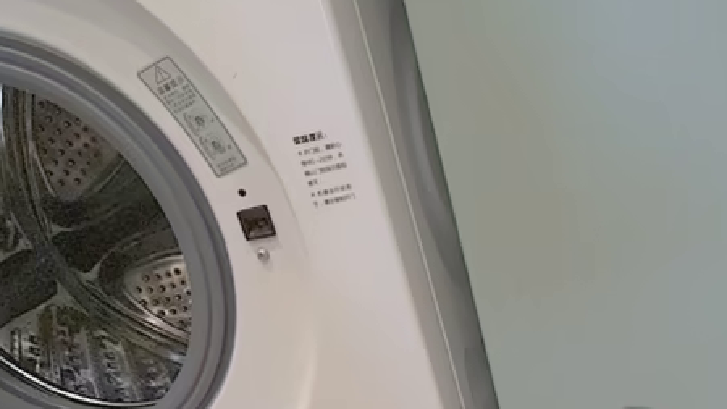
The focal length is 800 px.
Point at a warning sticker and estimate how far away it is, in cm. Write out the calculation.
Pixel: (165, 80)
Opposite edges: (153, 64), (235, 168)
Size in the image = √((235 - 153)² + (168 - 64)²) = 132 px
Real size ≈ 8.3 cm
Depth = focal length × real size / size in the image = 800 × 8.3 / 132 = 50.3 cm
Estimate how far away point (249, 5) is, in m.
0.47
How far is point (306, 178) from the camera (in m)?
0.51
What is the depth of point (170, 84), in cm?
51.4
